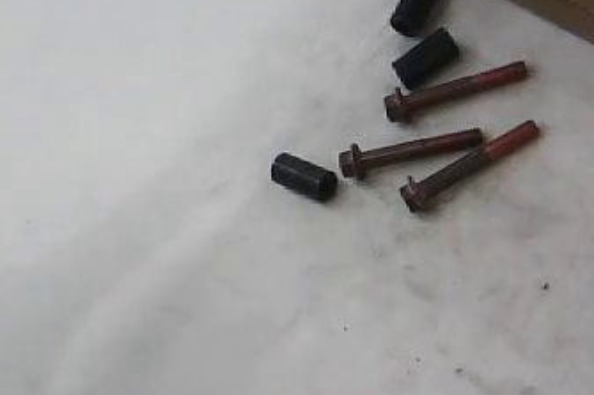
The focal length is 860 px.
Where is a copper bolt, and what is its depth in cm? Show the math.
Pixel: (401, 105)
Opposite edges: (387, 110), (524, 62)
Apparent size = sqrt((524 - 387)**2 + (110 - 62)**2) = 145 px
True size ~ 7.3 cm
Depth = focal length * true size / apparent size = 860 * 7.3 / 145 = 43.3 cm
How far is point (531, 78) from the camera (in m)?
0.440
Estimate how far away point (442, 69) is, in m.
0.464
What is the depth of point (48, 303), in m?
0.515
